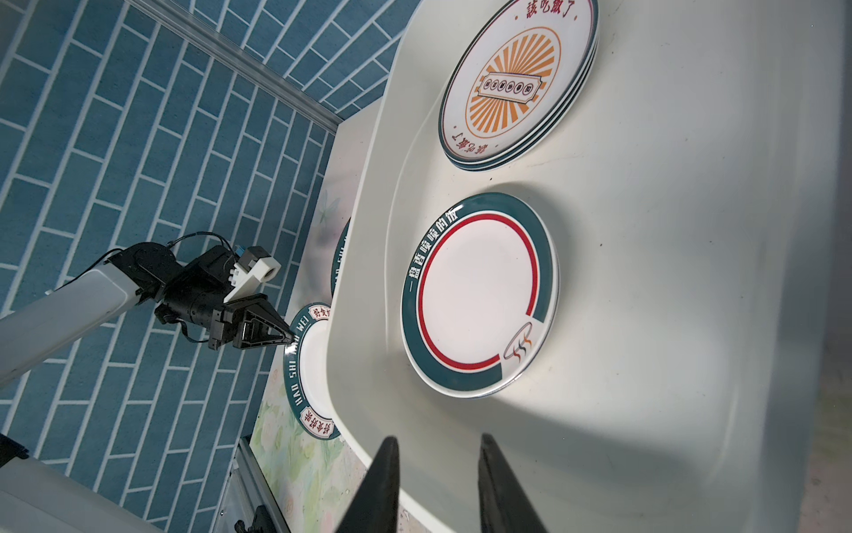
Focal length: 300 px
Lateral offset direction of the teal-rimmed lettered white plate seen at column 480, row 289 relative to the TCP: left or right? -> right
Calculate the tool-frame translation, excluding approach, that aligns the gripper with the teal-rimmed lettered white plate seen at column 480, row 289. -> right: 4.8 centimetres, down: 4.9 centimetres
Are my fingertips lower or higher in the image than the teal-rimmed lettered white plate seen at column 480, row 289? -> lower
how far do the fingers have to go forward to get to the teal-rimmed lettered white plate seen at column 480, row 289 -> 18.6 centimetres
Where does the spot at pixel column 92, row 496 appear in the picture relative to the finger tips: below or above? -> below
